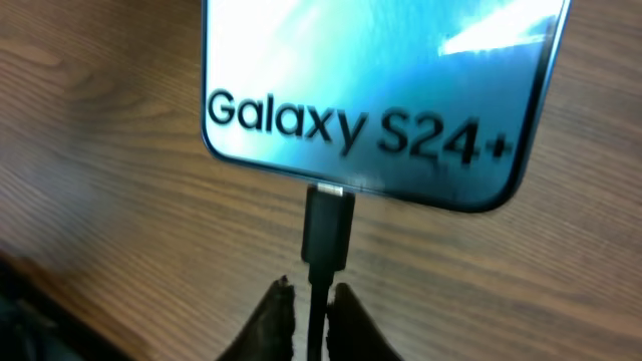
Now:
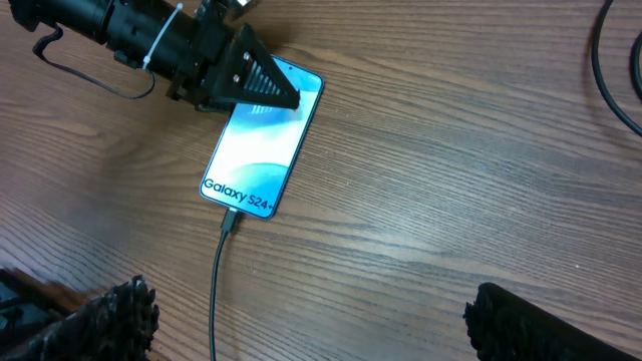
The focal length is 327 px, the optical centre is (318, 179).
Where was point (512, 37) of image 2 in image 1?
out of view
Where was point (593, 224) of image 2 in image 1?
out of view
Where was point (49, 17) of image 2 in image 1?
moved
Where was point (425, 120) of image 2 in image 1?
[577, 75]
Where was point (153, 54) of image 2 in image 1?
out of view
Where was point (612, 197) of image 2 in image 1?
out of view
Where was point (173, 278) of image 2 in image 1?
[170, 275]
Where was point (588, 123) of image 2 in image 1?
out of view
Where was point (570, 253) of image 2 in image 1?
out of view
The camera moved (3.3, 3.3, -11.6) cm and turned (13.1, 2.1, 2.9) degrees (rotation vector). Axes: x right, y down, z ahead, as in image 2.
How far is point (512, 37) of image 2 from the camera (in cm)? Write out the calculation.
Same point in image 1: out of view, so can't triangulate
Estimated depth ≈ 30.4 cm
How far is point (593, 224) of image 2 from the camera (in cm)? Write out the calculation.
Same point in image 1: out of view, so can't triangulate
Estimated depth ≈ 25.6 cm
